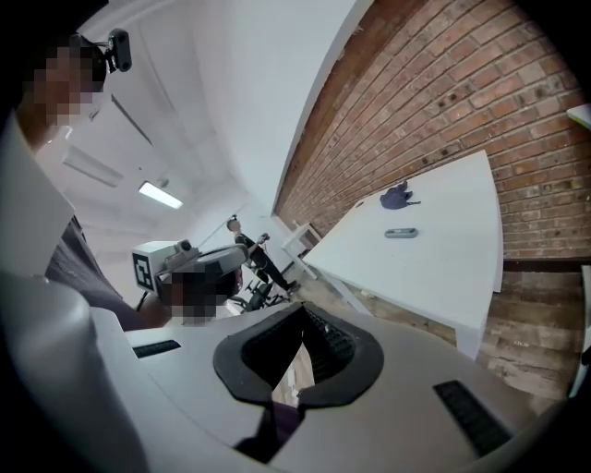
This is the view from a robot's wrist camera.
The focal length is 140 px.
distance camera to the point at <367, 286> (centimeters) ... 30.2
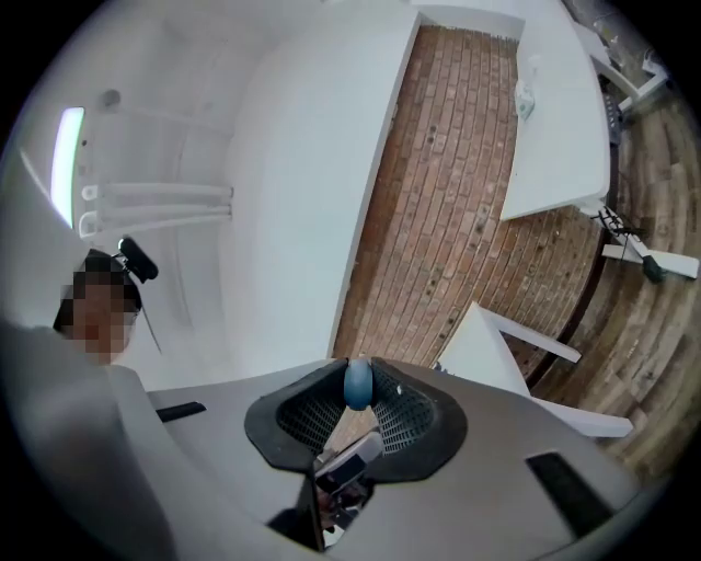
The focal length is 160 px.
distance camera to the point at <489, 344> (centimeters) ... 40.9
